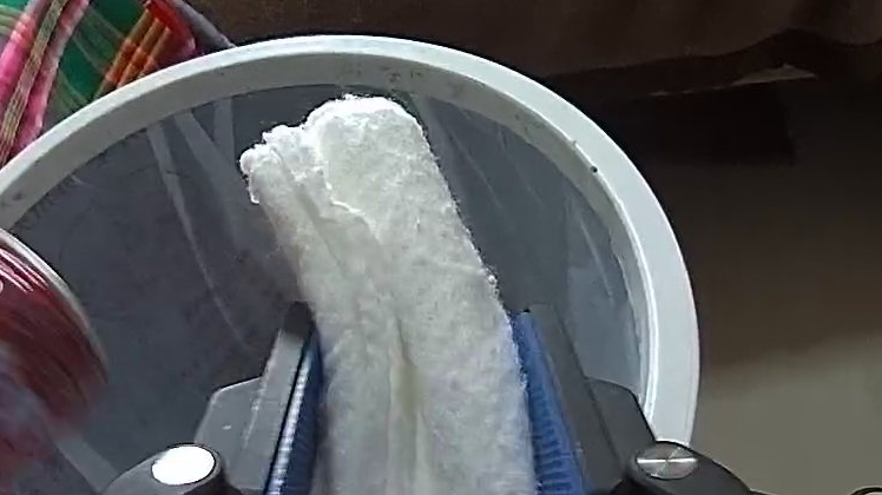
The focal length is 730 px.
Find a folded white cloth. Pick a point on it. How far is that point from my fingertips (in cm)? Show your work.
Where the fingertips would meet: pixel (416, 348), depth ≈ 12.9 cm
Folded white cloth: pixel (395, 310), depth ≈ 10.9 cm
Forward = object depth - fingertip depth = 10.9 - 12.9 = -2.0 cm
Right of the fingertips ≈ -0.3 cm
Down from the fingertips ≈ -1.2 cm
Straight-line distance = √(forward² + right² + down²) = √((-2.0)² + (-0.3)² + (-1.2)²) = 2.4 cm
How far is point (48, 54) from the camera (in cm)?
37.2
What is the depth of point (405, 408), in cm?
9.9
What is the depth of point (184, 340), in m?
0.302
